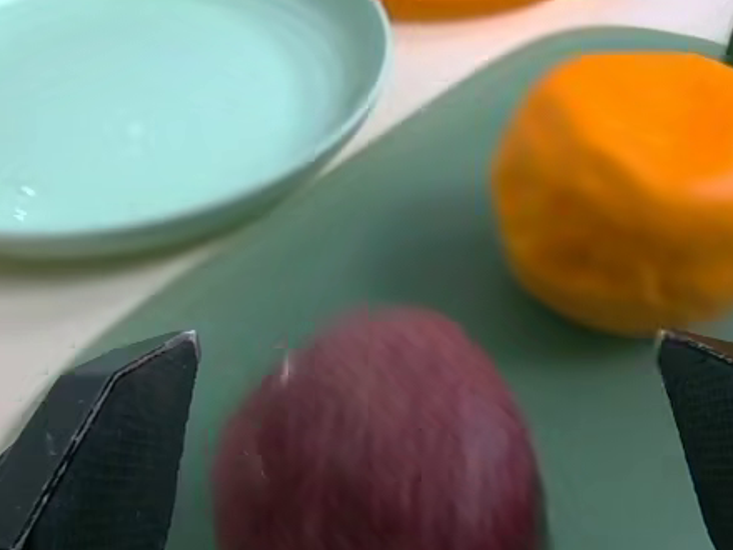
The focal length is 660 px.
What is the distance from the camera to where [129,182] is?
0.720ft

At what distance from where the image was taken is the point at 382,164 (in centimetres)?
22.5

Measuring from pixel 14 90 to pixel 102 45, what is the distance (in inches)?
1.64

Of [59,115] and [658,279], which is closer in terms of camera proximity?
[658,279]

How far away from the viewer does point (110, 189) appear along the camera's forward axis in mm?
217

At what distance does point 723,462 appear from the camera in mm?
83

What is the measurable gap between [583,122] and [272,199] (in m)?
0.10

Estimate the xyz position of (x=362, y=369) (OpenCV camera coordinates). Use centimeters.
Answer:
(-0.1, 1.5, 10.7)

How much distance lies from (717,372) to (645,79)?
0.09 metres

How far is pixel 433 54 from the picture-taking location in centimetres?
27.8

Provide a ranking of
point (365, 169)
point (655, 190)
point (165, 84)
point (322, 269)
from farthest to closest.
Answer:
point (165, 84) > point (365, 169) > point (322, 269) > point (655, 190)

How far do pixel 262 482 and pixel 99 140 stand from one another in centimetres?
17.4

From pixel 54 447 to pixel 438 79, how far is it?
230 mm

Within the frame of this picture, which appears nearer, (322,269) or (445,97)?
(322,269)

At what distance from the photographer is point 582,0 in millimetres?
310

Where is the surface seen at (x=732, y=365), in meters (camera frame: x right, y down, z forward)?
(0.046, 0.012, 0.082)

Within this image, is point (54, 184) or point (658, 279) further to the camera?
point (54, 184)

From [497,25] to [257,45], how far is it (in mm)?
106

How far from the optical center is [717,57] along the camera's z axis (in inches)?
10.68

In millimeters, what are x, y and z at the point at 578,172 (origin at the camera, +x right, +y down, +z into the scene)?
(45, -22, 141)

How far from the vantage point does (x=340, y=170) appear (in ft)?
0.73

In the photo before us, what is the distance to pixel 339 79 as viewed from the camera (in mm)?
253

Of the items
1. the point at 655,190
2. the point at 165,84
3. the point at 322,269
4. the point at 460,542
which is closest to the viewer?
the point at 460,542
